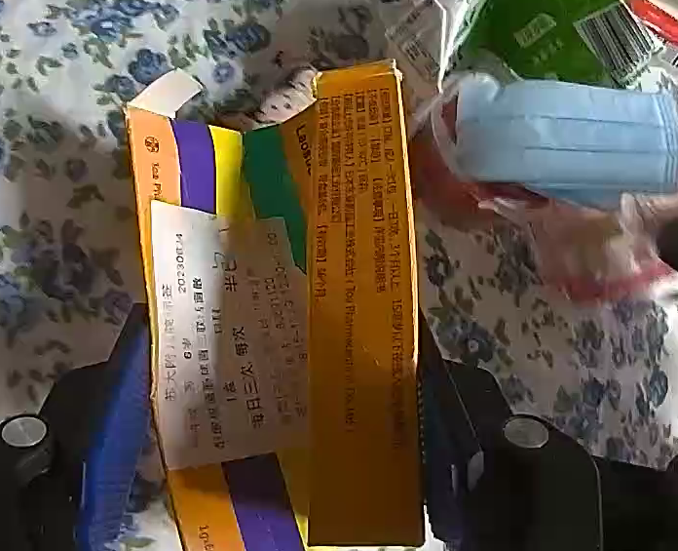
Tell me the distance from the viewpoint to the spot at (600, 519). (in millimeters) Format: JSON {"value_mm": 65}
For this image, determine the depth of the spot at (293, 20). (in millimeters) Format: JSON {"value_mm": 214}
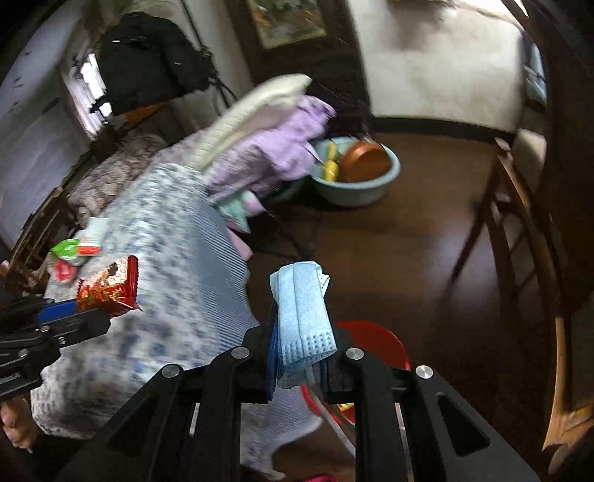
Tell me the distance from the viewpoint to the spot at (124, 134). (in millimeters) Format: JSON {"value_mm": 1409}
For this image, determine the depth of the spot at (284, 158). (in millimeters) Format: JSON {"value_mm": 490}
